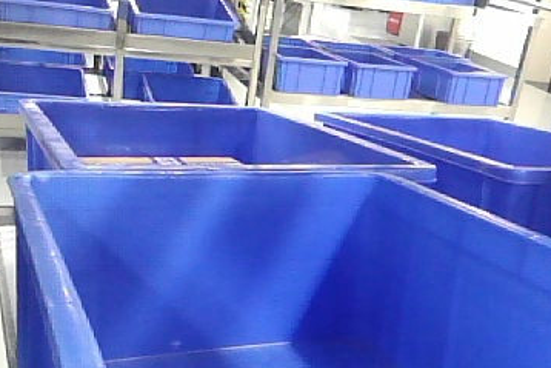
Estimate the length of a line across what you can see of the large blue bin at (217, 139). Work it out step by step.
True size ~ 37.2 cm
Edges: (27, 133), (378, 145)
Apparent size = sqrt((378 - 27)**2 + (145 - 133)**2) = 351 px
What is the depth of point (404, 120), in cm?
117.4
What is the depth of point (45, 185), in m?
0.56
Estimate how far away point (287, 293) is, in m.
0.67
